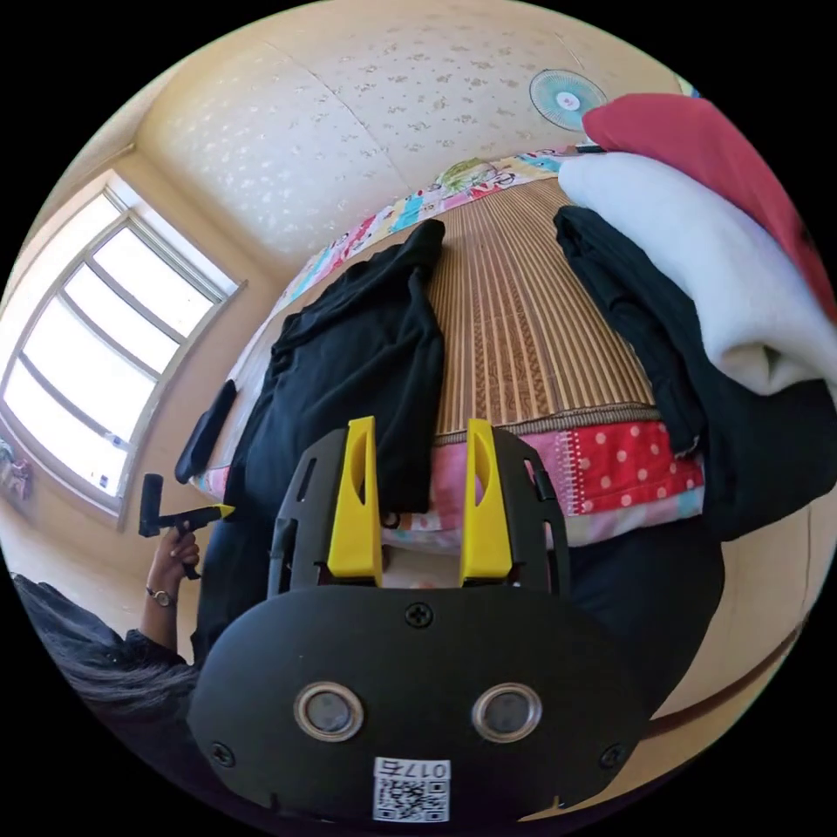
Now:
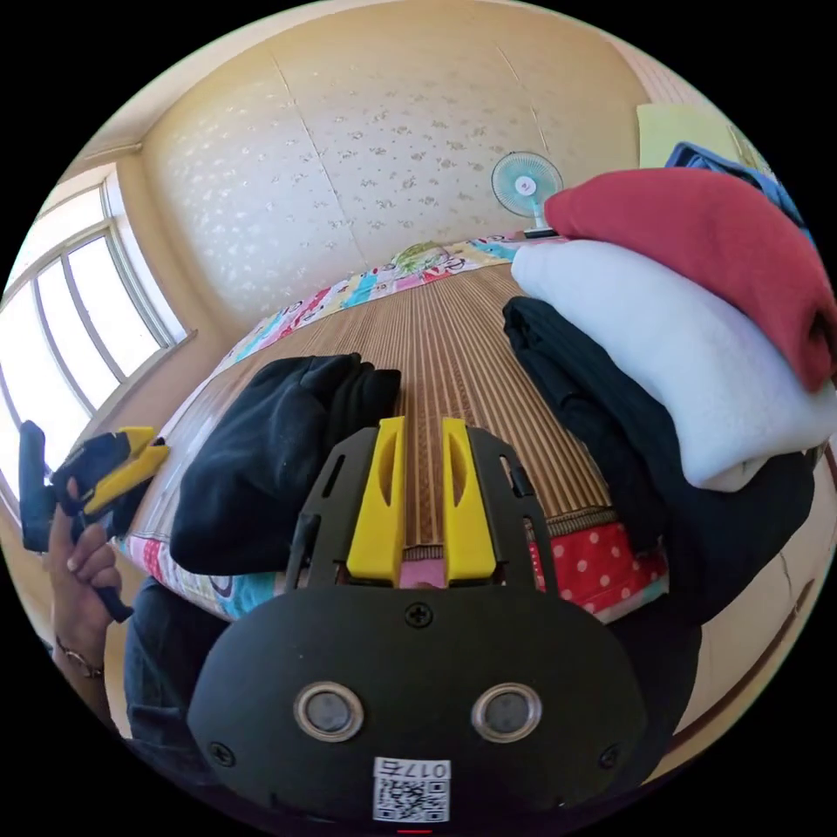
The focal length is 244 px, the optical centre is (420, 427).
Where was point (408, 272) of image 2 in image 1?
[455, 190]
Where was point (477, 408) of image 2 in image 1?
[531, 314]
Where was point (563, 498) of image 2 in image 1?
[607, 391]
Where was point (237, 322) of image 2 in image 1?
[286, 263]
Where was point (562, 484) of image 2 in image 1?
[608, 379]
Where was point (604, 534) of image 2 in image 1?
[645, 430]
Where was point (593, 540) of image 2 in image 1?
[634, 433]
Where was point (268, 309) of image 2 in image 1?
[314, 246]
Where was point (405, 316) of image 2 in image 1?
[457, 232]
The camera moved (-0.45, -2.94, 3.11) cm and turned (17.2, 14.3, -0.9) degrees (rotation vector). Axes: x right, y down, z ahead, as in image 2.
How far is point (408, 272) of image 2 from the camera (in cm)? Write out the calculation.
In image 1: (455, 190)
Lens distortion: too large to triangulate
Depth by eye ≈ 111.0 cm
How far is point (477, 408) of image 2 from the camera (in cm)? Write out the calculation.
In image 1: (531, 314)
Lens distortion: too large to triangulate
Depth by eye ≈ 28.7 cm
